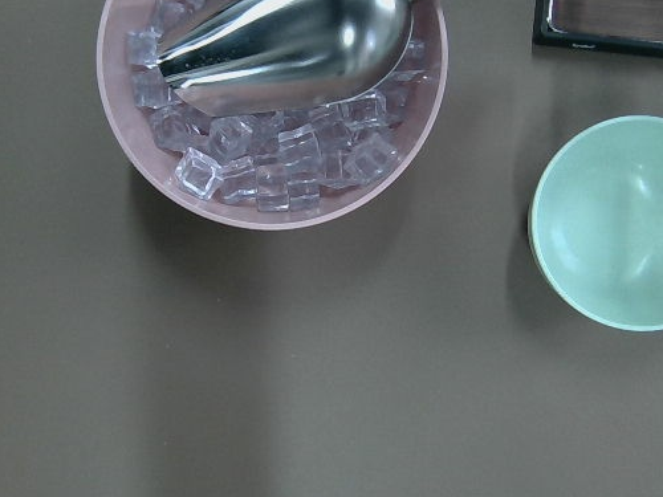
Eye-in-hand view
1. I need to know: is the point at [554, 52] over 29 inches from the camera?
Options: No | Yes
No
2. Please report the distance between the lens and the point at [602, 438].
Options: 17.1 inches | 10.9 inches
17.1 inches
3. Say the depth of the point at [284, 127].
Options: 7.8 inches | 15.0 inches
15.0 inches
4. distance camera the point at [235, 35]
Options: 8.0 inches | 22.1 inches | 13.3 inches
13.3 inches
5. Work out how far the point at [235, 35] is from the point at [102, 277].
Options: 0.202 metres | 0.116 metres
0.202 metres
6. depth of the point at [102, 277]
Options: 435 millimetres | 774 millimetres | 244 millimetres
435 millimetres
